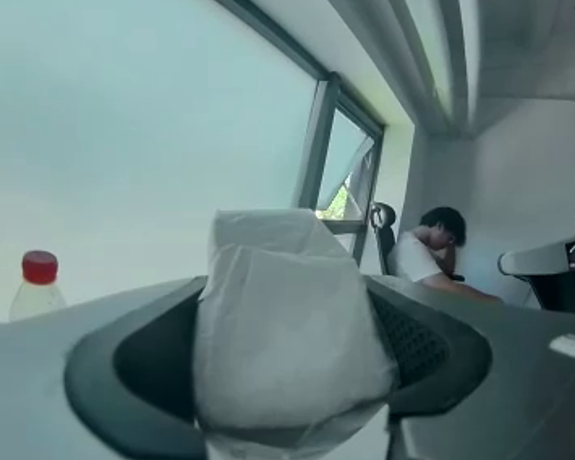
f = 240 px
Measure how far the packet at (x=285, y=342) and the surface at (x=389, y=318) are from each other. approximately 41 mm
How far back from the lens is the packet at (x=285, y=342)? approximately 94 mm
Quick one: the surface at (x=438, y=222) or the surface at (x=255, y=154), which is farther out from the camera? the surface at (x=438, y=222)
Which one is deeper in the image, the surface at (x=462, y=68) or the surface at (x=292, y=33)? the surface at (x=462, y=68)
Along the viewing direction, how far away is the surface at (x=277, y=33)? approximately 811 mm
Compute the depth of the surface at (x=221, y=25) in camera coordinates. approximately 685 mm
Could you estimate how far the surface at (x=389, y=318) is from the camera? approximately 95 mm
